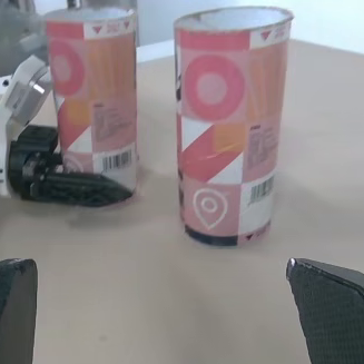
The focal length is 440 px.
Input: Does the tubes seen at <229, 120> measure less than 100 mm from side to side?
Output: Yes.
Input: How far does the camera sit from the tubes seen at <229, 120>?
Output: Around 258 mm.
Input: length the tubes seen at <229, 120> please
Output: Around 156 mm.
